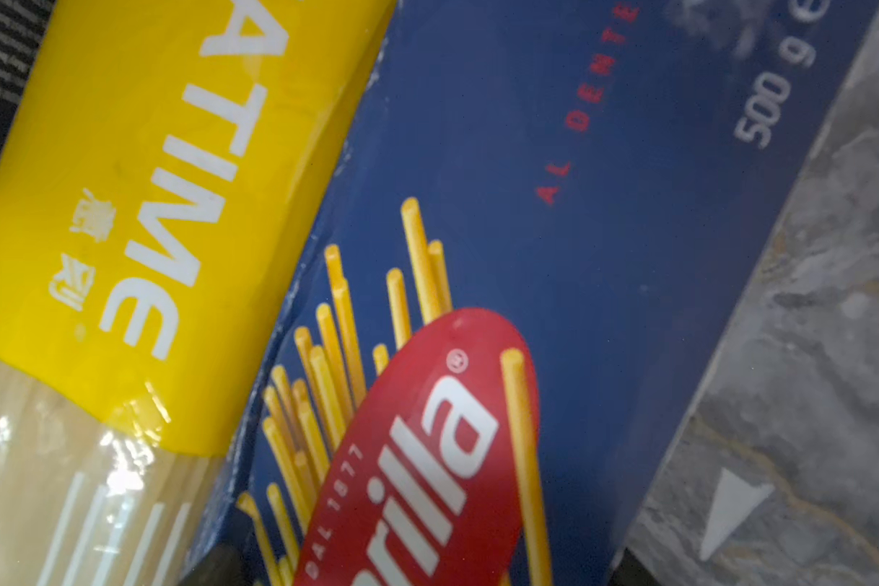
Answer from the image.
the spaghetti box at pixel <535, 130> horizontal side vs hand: right
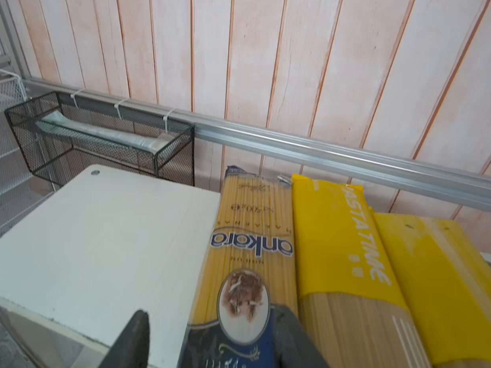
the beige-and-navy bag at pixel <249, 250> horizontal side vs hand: right
